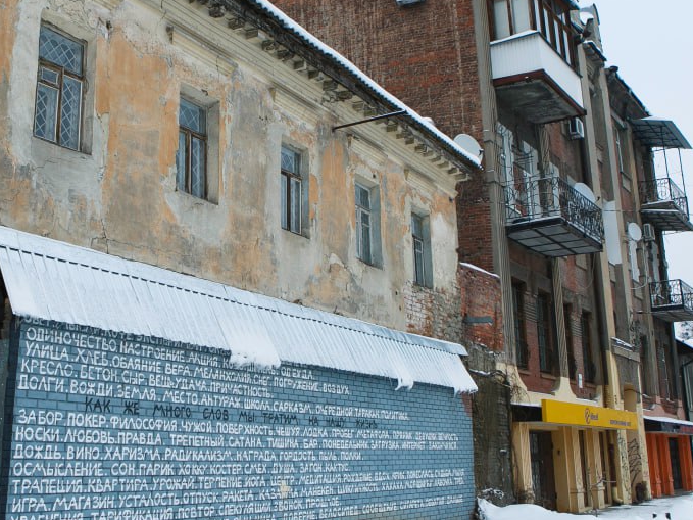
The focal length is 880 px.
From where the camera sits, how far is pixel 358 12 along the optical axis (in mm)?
21128

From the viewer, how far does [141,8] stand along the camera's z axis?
376 inches

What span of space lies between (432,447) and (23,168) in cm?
907

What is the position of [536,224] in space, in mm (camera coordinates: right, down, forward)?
(4006, -784, 19406)

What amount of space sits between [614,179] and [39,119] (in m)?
23.5

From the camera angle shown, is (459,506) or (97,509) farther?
(459,506)

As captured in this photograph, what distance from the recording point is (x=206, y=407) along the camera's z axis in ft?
30.6

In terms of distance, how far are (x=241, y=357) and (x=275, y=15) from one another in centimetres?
457

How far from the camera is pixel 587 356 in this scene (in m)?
24.9

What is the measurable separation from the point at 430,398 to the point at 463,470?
71.5 inches

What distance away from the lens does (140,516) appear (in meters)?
8.18

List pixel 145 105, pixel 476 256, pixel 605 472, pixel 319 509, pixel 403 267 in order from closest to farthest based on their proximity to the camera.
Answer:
pixel 145 105, pixel 319 509, pixel 403 267, pixel 476 256, pixel 605 472

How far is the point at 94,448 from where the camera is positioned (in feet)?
25.4

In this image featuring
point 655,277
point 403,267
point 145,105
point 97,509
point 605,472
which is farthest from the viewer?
point 655,277

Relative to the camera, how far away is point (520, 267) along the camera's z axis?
20638 millimetres

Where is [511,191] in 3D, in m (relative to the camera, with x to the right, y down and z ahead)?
(3.67, -1.55, 20.31)

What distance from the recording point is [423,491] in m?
14.3

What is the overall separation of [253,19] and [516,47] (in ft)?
34.3

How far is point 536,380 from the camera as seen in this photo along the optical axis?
20.5 metres

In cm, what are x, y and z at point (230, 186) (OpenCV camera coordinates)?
(-145, -91, 1089)

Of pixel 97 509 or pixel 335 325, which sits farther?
pixel 335 325

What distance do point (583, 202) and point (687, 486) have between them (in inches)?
674

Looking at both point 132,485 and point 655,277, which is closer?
point 132,485
